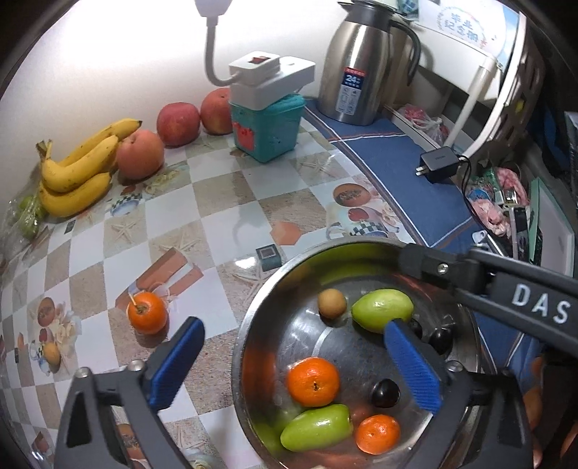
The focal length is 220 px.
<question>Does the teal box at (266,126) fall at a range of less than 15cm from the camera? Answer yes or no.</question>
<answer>no</answer>
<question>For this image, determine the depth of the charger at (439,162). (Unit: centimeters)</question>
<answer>28.7cm</answer>
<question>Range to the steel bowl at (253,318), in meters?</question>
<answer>0.156m</answer>
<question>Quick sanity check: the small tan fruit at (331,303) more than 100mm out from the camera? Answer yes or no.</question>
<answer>yes</answer>
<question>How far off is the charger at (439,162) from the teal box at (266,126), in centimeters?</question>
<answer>28.0cm</answer>
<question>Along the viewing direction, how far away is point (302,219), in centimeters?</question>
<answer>24.1cm</answer>
